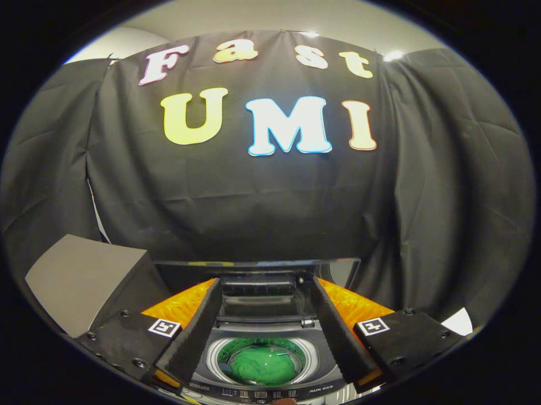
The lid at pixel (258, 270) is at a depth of 27 centimetres.
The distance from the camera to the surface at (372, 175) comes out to 83 centimetres.
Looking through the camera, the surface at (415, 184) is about 64 centimetres away.
